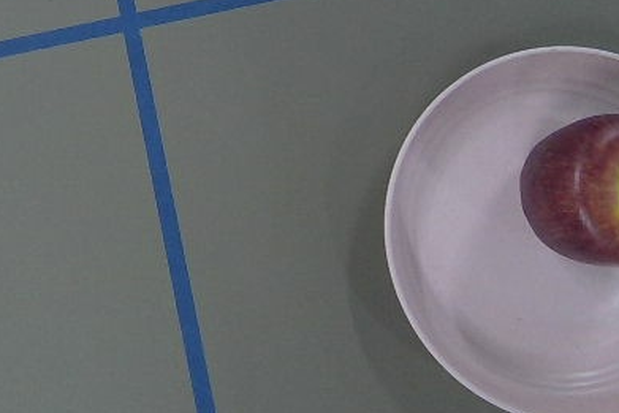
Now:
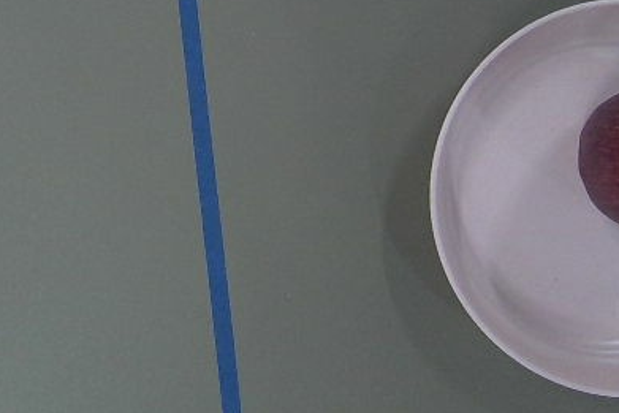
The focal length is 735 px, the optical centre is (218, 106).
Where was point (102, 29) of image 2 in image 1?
[65, 124]
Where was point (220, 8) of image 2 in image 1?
[174, 94]
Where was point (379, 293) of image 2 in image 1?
[353, 350]
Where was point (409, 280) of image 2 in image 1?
[380, 335]
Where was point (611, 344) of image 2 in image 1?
[581, 376]
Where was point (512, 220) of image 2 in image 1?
[469, 265]
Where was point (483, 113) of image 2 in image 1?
[428, 166]
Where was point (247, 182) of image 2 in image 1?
[215, 255]
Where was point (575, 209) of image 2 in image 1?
[527, 248]
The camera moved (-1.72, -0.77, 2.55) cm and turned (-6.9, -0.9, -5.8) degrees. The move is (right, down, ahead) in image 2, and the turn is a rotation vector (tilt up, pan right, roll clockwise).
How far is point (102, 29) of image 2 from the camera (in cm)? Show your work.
Same point in image 1: (65, 124)
Lens distortion: small
With the camera's turn undone = (65, 124) rotated by (6.9, 0.9, 5.8) degrees = (80, 20)
Disparity in x = 80 − 102 = -22 px
Pixels from centre = 80 − 218 = -138 px
Depth = (focal length × move right − pixels from centre × move ahead) / disparity = (735 × (-1.72) − (-138) × 2.55) / (-22) = (-1264.2 − (-351.9)) / (-22) = -912.3 / (-22) = 41.5 cm
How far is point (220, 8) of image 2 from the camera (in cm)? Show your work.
Same point in image 1: (174, 94)
Lens distortion: small
With the camera's turn undone = (174, 94) rotated by (6.9, 0.9, 5.8) degrees = (191, 1)
Disparity in x = 191 − 220 = -29 px
Pixels from centre = 191 − 218 = -27 px
Depth = (focal length × move right − pixels from centre × move ahead) / disparity = (735 × (-1.72) − (-27) × 2.55) / (-29) = (-1264.2 − (-68.85)) / (-29) = -1195.35 / (-29) = 41.2 cm
